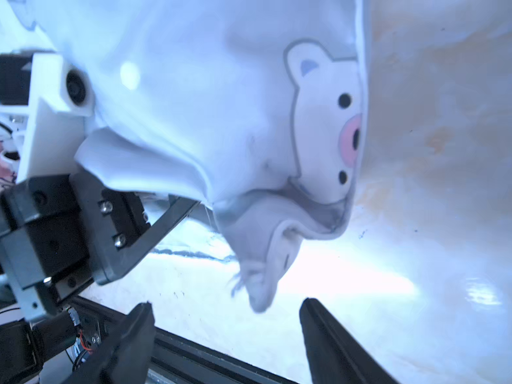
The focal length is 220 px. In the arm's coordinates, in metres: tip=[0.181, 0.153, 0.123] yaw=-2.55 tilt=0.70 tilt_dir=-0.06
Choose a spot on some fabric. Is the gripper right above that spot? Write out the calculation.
Fabric: at (193, 101)
Spot straight below the gripper: (305, 248)
Offset right in the picture ≈ -0.025 m
Offset up in the picture ≈ 0.090 m
Picture right, in the arm's axes = (cos(yaw), sin(yaw)) = (cos(-2.55), sin(-2.55)) = (-0.830, -0.558)
Picture up, in the arm's axes = (-sin(yaw), cos(yaw)) = (0.558, -0.830)
Move = offset right × picture right + offset up × picture up = -0.025 × (-0.830, -0.558) + 0.090 × (0.558, -0.830) = (0.071, -0.061) m
New position = tip + move = (0.181, 0.153) + (0.071, -0.061) = (0.252, 0.092) m
Length of the move = √(0.071² + (-0.061)²) = 0.094 m
Lined up (within 0.02 m)? 0.094 ≥ 0.02, so no
